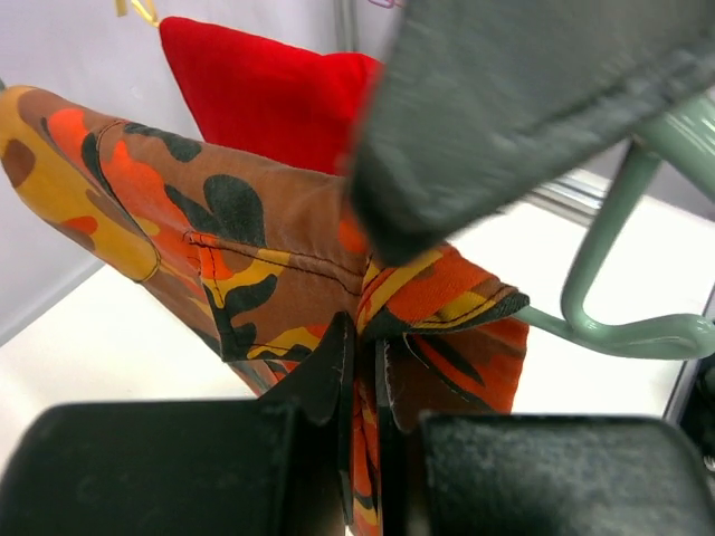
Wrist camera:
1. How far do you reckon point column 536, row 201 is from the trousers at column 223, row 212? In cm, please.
59.7 cm
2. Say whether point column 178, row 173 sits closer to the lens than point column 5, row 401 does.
Yes
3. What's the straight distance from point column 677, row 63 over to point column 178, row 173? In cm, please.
16.4 cm
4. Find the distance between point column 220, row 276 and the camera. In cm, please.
17.7 cm
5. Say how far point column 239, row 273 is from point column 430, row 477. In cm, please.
15.0 cm
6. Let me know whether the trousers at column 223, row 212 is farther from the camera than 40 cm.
No
